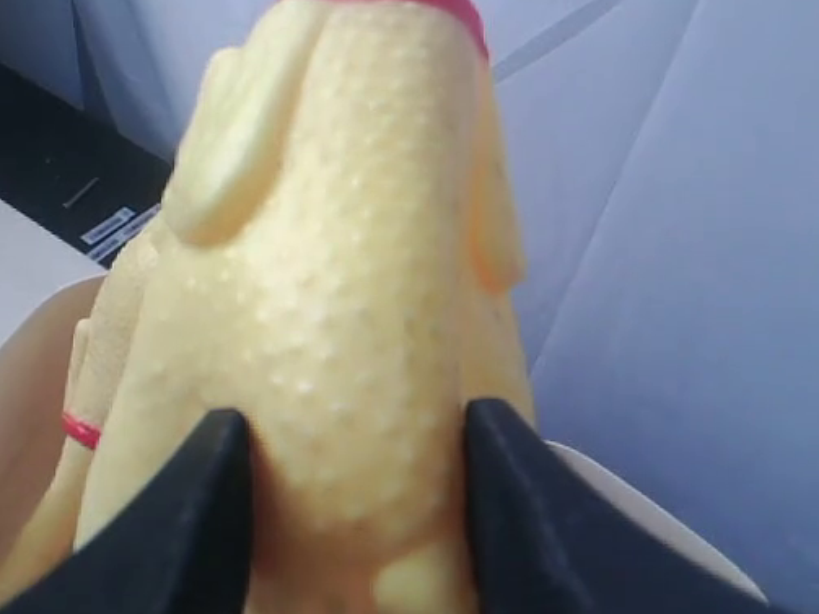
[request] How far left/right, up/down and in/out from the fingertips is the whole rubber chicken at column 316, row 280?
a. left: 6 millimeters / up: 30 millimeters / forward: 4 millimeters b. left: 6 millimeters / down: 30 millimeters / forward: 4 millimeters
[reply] a.
